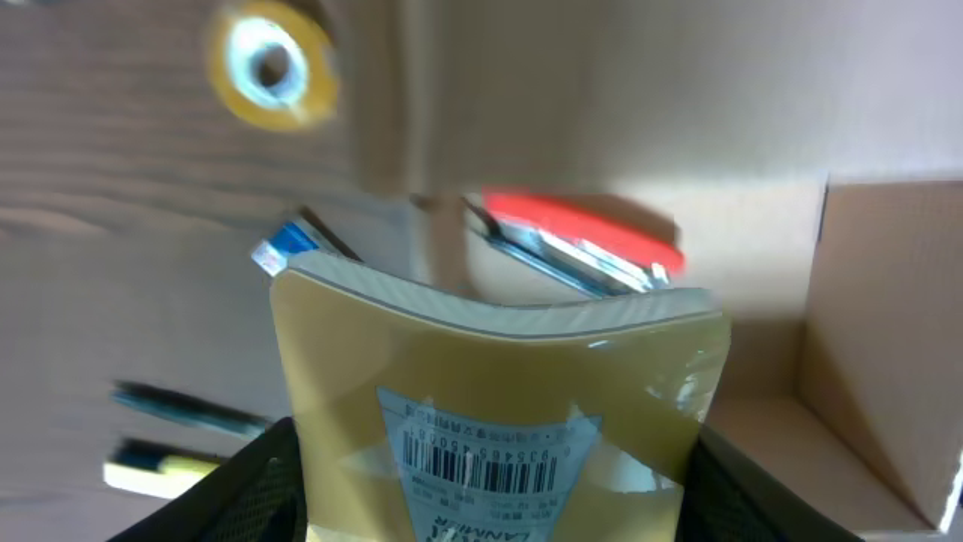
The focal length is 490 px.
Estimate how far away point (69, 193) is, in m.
0.265
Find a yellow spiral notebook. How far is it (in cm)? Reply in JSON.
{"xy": [500, 420], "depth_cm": 6.9}
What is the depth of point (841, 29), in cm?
13.3
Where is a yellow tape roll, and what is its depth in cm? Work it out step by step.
Pixel: (262, 29)
Opposite edges: (208, 65), (330, 65)
Apparent size = 330 - 208 = 122 px
True size ≈ 5.8 cm
Depth = focal length × true size / apparent size = 490 × 5.8 / 122 = 23.3 cm
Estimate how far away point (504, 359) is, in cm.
6.8
